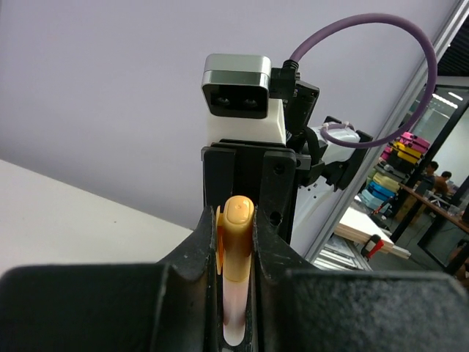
fingers to the orange cap at pixel (238, 235) how far
In inches, please. Roughly is fine. Say it as you would aloud.
=> one inch
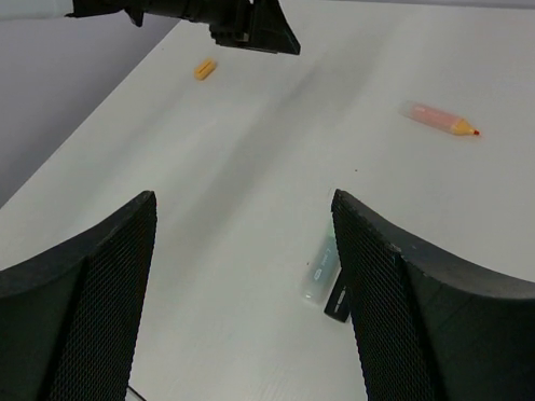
fingers to the mint pen how far
In inches, please. Roughly is fine. Say it as you would aloud.
=> fourteen inches
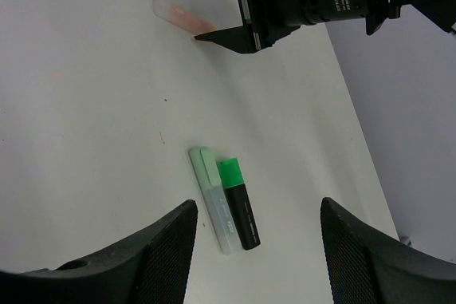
fingers to the mint green pen at pixel (214, 201) how far
In inches, please. Roughly is fine. Say it as you would aloud.
=> seven inches
